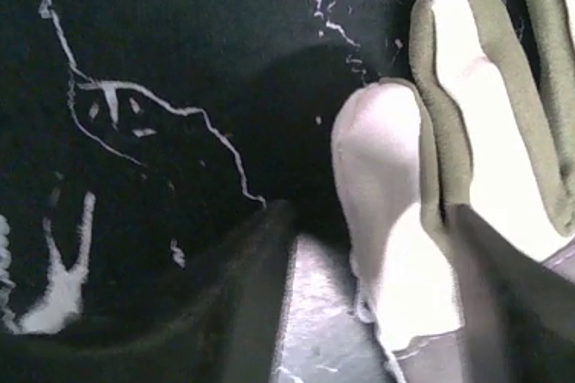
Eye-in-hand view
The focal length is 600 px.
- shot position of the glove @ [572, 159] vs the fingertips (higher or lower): higher
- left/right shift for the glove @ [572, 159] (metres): right by 0.060
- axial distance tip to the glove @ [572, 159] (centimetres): 2.9
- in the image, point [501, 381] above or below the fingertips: below
